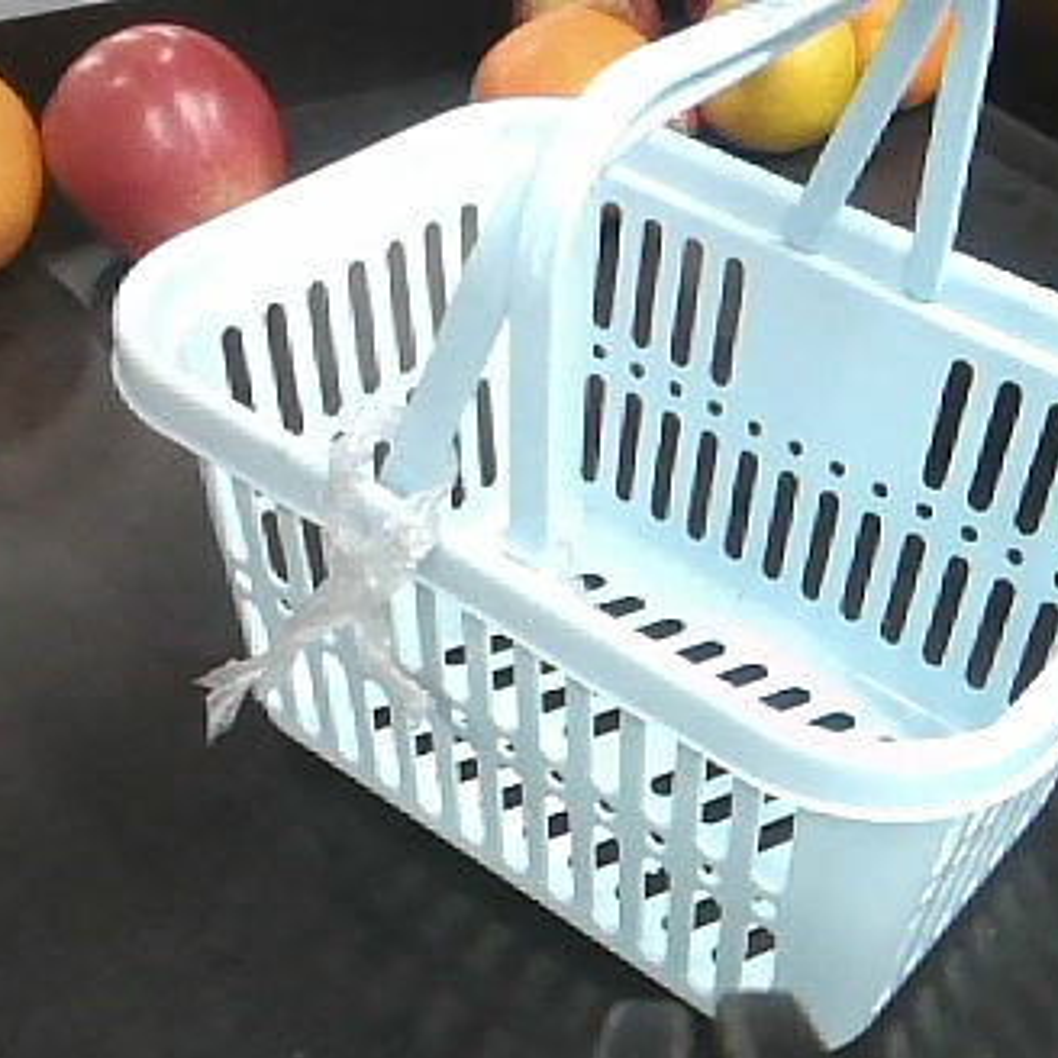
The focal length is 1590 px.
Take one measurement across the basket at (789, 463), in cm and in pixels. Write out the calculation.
Actual span ≈ 24.9 cm
Edge pixels: (325, 756), (1057, 296)
Apparent span = √((1057 − 325)² + (756 − 296)²) = 865 px
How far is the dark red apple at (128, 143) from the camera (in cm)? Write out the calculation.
Actual span ≈ 9.0 cm
Edge pixels: (57, 180), (255, 78)
Apparent span = √((255 − 57)² + (180 − 78)²) = 223 px
Distance from the camera = focal length × actual span / apparent span = 1590 × 9.0 / 223 = 64.2 cm
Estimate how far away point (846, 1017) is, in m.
0.42
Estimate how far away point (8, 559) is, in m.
0.56
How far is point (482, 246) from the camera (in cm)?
31.6
